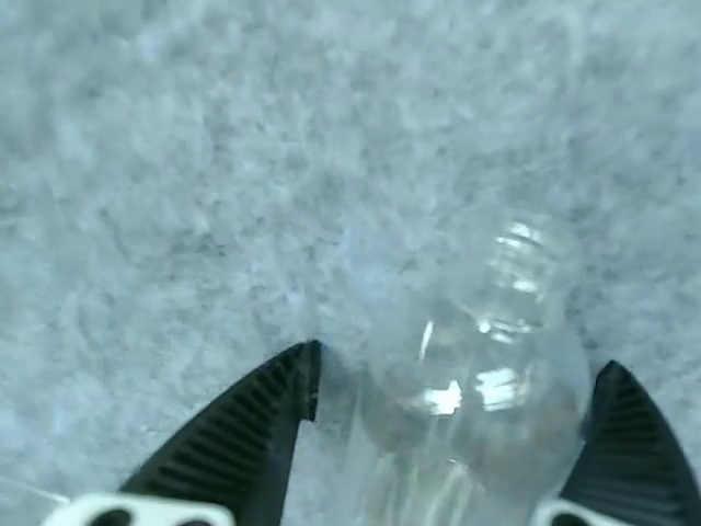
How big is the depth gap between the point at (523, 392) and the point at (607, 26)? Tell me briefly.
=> Looks like 2.9 cm.
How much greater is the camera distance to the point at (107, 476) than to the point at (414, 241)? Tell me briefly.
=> Around 4.0 cm, I think.
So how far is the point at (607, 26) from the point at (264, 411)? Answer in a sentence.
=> It's about 9.1 cm.
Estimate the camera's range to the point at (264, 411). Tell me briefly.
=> Looks like 9.6 cm.
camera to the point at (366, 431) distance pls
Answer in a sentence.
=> It's 12.1 cm away.
